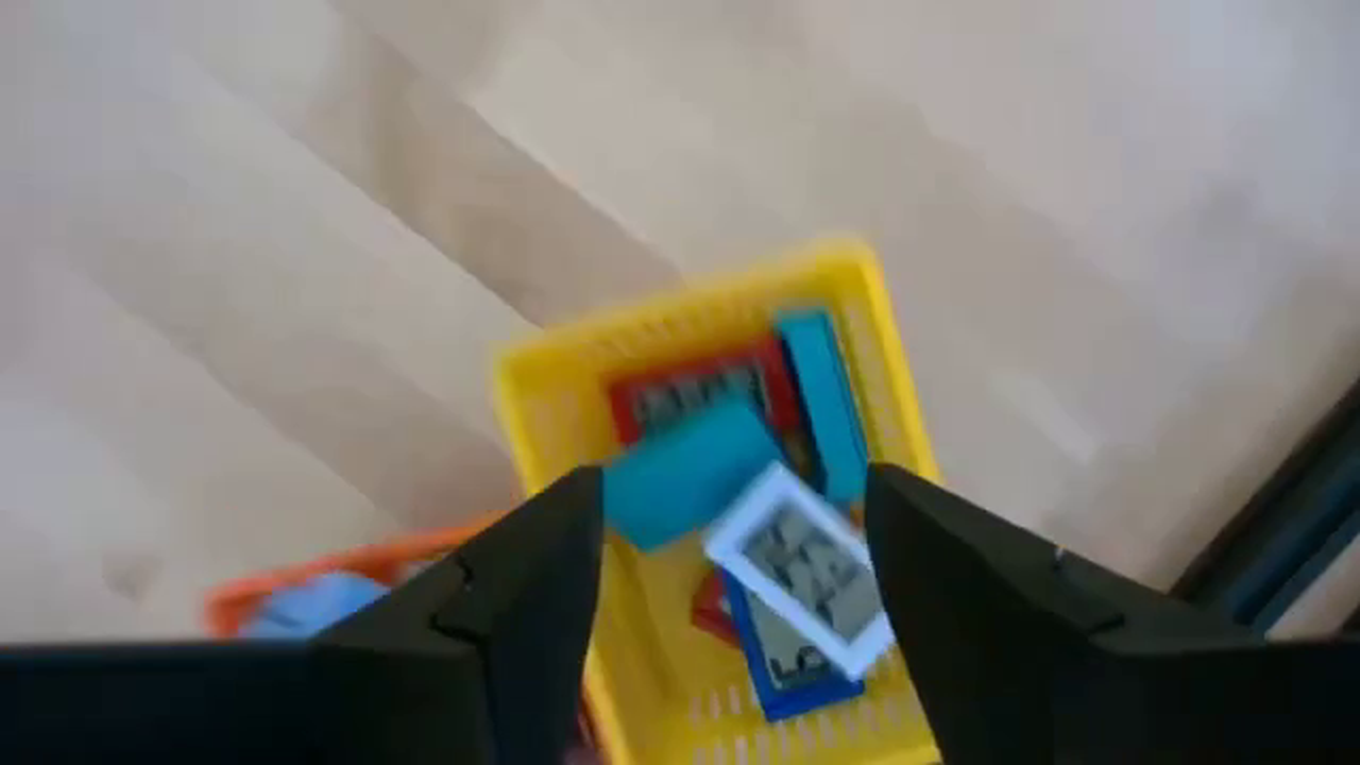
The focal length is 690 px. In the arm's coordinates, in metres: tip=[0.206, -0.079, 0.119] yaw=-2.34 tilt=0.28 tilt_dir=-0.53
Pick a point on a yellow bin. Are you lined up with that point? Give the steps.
Yellow bin: at (668, 681)
Spot straight below the gripper: (736, 412)
Offset right in the picture ≈ -0.023 m
Offset up in the picture ≈ -0.103 m
Picture right, in the arm's axes = (cos(yaw), sin(yaw)) = (cos(-2.34), sin(-2.34)) = (-0.696, -0.718)
Picture up, in the arm's axes = (-sin(yaw), cos(yaw)) = (0.718, -0.696)
Move = offset right · picture right + offset up · picture up = -0.023 · (-0.696, -0.718) + (-0.103) · (0.718, -0.696) = (-0.058, 0.088) m
New position = tip + move = (0.206, -0.079) + (-0.058, 0.088) = (0.148, 0.009) m
Length of the move = √((-0.058)² + 0.088²) = 0.105 m
Lined up (within 0.02 m)? 0.105 ≥ 0.02, so no
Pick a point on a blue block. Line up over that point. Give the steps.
Blue block: at (804, 328)
Spot straight below the gripper: (736, 412)
Offset right in the picture ≈ 0.021 m
Offset up in the picture ≈ 0.026 m
Picture right, in the arm's axes = (cos(yaw), sin(yaw)) = (cos(-2.34), sin(-2.34)) = (-0.696, -0.718)
Picture up, in the arm's axes = (-sin(yaw), cos(yaw)) = (0.718, -0.696)
Move = offset right · picture right + offset up · picture up = 0.021 · (-0.696, -0.718) + 0.026 · (0.718, -0.696) = (0.004, -0.033) m
New position = tip + move = (0.206, -0.079) + (0.004, -0.033) = (0.210, -0.112) m
Length of the move = √(0.004² + (-0.033)²) = 0.033 m
Lined up before the move (within 0.02 m)? 0.033 ≥ 0.02, so no
